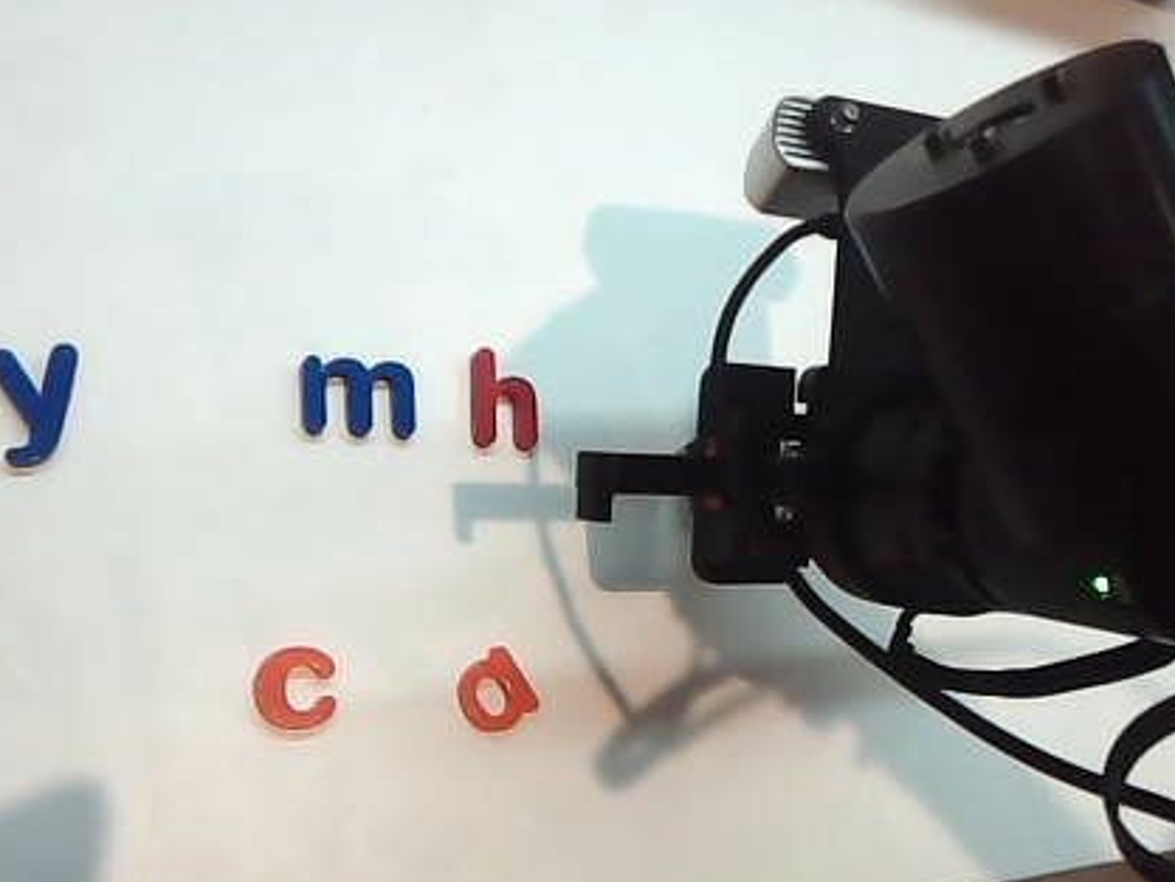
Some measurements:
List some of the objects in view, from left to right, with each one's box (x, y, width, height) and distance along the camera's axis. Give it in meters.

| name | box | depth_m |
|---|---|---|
| red letter c | [254, 645, 84, 88] | 0.364 |
| blue letter m | [301, 355, 116, 85] | 0.387 |

